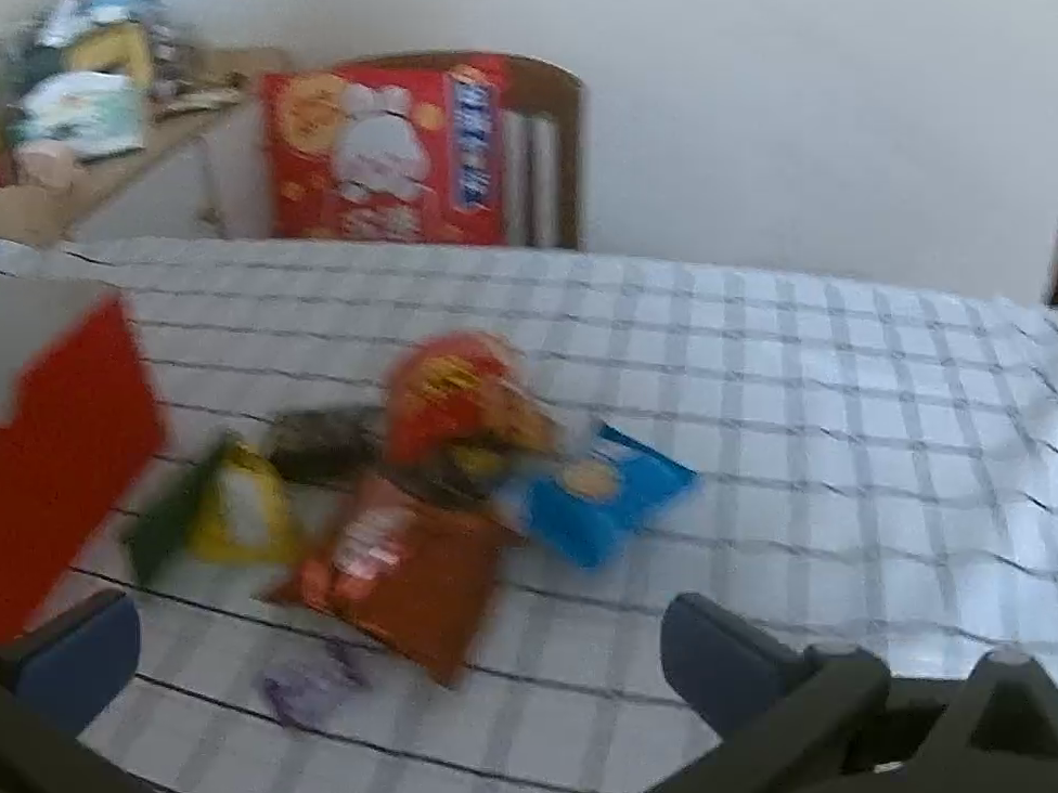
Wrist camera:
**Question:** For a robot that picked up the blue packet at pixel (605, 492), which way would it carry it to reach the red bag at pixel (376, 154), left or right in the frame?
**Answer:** Left

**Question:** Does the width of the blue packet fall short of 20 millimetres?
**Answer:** No

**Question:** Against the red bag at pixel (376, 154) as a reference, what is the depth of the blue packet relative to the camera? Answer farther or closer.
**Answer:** Closer

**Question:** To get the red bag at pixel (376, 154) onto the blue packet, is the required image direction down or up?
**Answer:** Down

